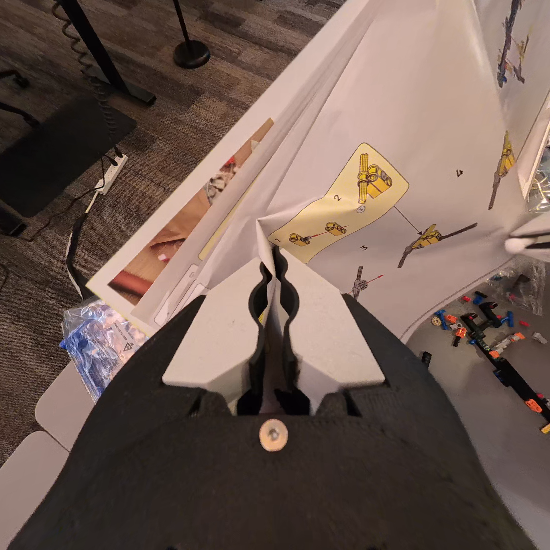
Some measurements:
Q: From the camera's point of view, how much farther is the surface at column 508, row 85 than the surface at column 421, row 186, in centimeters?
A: ~5.5 cm.
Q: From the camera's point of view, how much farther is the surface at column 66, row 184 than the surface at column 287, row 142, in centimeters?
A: ~114.4 cm.
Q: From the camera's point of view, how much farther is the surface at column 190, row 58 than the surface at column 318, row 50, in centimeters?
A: ~140.3 cm.
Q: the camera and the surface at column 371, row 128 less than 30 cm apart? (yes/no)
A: Yes.
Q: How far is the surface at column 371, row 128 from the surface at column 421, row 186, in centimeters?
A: ~4.3 cm.
